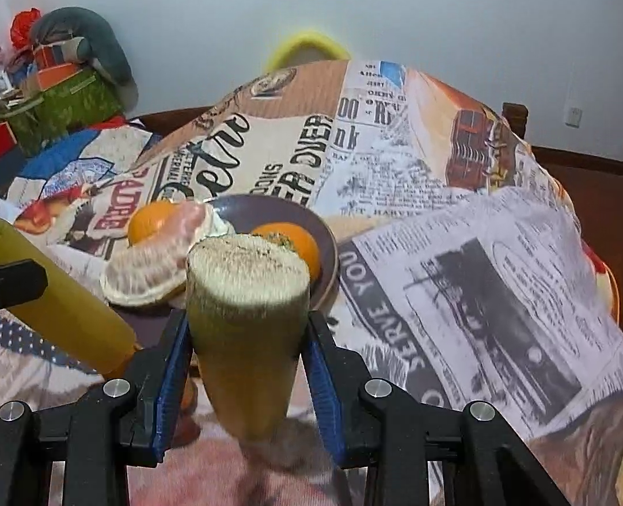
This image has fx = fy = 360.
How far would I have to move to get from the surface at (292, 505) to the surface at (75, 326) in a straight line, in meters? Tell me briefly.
The surface at (292, 505) and the surface at (75, 326) sit about 0.149 meters from each other.
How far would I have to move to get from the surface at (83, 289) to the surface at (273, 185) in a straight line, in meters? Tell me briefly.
The surface at (83, 289) and the surface at (273, 185) sit about 0.268 meters from each other.
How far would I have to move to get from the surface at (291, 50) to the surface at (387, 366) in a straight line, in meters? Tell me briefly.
The surface at (291, 50) and the surface at (387, 366) sit about 1.383 meters from each other.
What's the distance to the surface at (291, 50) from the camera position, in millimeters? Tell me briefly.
Measured from the camera, the surface at (291, 50) is 1277 millimeters away.
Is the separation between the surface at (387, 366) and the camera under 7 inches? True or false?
False.
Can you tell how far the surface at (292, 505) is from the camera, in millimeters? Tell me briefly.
Seen from the camera, the surface at (292, 505) lies at a depth of 157 millimeters.
